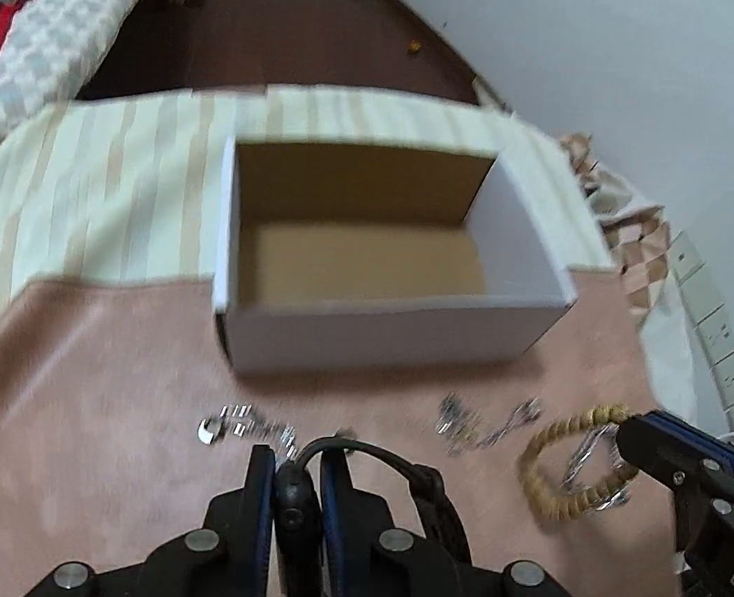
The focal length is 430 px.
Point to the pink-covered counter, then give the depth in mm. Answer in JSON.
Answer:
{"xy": [48, 445], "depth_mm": 173}

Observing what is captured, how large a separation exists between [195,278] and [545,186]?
1.058ft

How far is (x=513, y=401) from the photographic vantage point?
0.250m

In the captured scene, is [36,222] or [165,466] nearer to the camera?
[165,466]

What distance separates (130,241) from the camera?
9.76 inches

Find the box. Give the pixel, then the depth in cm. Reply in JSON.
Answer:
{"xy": [390, 329], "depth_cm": 20.8}

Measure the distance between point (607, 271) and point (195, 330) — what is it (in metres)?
0.336

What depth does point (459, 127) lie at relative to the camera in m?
0.402

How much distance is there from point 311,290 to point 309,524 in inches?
7.12

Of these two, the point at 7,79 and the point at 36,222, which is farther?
the point at 7,79

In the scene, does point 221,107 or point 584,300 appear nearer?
point 584,300

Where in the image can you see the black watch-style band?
[432,500]

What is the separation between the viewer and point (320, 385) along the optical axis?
0.230 metres

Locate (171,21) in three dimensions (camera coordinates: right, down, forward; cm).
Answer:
(-78.1, -125.3, 145.4)

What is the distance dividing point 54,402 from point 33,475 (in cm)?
4.4

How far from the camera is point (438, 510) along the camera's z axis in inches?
4.46

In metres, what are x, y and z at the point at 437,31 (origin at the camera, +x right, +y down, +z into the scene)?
(0.345, -1.136, 1.555)

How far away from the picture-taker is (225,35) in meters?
1.400

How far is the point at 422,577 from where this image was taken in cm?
6.6

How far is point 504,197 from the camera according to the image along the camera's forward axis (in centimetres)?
26.5
